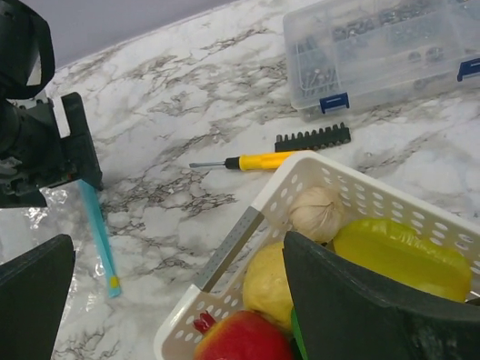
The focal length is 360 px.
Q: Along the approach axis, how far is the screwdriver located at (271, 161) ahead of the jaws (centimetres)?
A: Approx. 19.2 cm
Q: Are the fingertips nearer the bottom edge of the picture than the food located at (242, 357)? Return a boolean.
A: False
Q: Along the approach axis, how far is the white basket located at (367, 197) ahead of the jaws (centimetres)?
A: Approx. 9.2 cm
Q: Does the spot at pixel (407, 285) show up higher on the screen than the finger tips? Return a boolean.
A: False
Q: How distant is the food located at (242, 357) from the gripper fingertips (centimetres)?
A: Approx. 13.8 cm
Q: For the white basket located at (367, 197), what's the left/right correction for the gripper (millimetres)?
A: Right 142 mm
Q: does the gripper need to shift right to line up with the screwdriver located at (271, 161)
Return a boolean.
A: True
